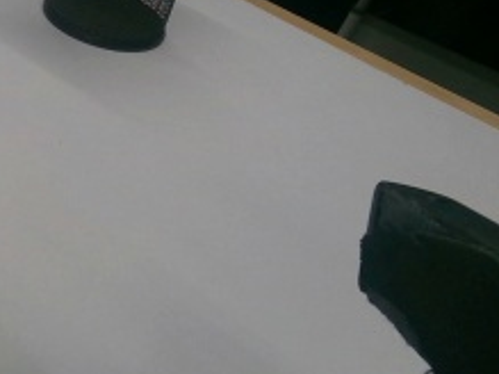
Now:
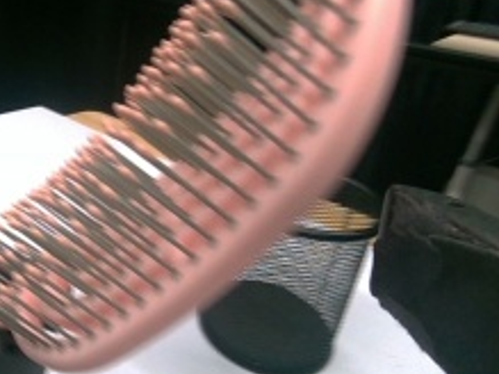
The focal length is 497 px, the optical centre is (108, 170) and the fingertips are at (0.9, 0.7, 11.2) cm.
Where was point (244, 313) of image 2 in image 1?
[84, 2]
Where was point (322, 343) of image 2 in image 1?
[156, 28]
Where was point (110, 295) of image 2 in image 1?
out of view
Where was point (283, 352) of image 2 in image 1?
[121, 30]
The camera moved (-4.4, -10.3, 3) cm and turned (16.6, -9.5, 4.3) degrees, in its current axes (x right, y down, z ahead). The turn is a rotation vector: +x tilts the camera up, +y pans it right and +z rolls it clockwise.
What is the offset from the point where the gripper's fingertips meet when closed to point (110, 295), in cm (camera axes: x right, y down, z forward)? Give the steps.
Match in image 1: out of view, so can't triangulate
Depth by eye ≈ 10.0 cm
Right of the camera = (x − centre x) × depth ÷ focal length = (110 − 108) × 10.0 ÷ 497 = 0.0 cm
Down from the camera = (y − centre y) × depth ÷ focal length = (295 − 170) × 10.0 ÷ 497 = 2.5 cm
Offset = (right, down, depth) − fingertips = (0.0, 2.5, 10.0) − (0.9, 0.7, 11.2) = (-0.9, 1.8, -1.2) cm
Between the fingers? maybe
